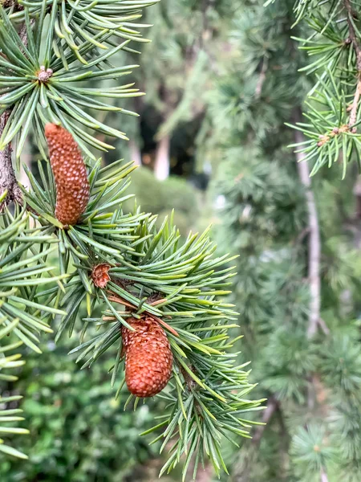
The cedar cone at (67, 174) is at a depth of twenty-eight centimetres.
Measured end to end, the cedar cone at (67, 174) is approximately four centimetres.
